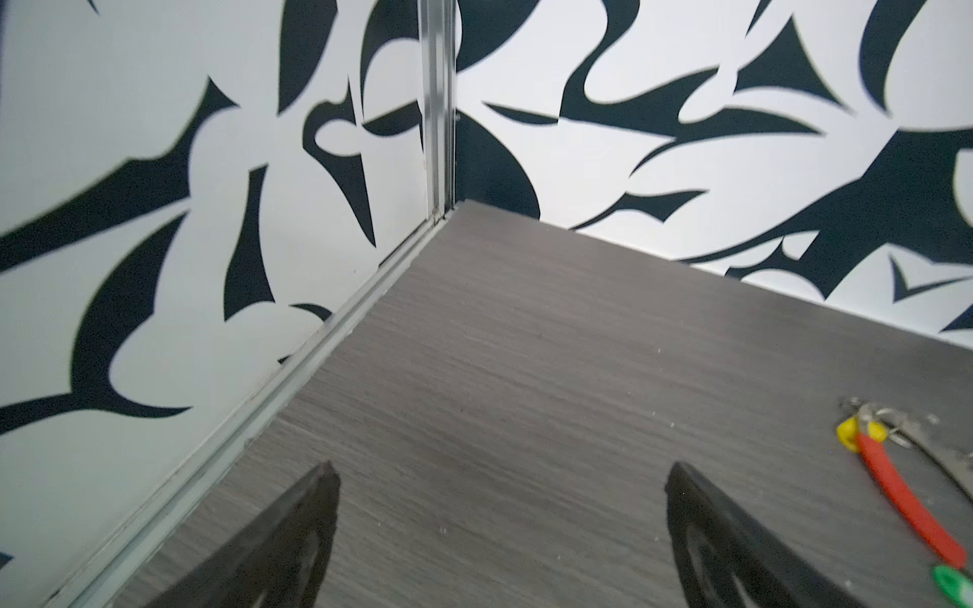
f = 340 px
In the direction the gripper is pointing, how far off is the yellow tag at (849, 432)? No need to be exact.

14 centimetres.

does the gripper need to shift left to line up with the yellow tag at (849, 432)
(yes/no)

No.

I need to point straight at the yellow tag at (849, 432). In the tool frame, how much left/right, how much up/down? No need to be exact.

30 centimetres to the right and 14 centimetres down.

